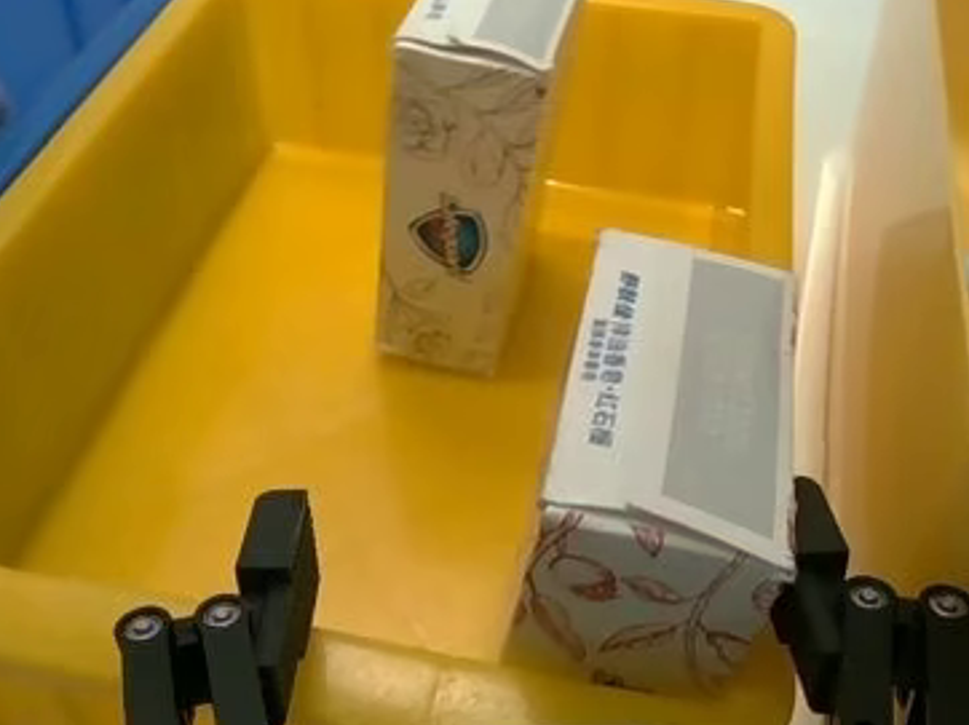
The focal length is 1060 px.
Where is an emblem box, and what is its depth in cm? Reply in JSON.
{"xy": [477, 135], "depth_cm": 22.8}
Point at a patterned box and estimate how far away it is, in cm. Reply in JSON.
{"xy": [667, 461], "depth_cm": 14.1}
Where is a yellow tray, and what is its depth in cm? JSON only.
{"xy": [17, 442], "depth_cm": 23.8}
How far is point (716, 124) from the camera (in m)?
0.323
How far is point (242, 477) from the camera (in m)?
0.264
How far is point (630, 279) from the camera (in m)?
0.166
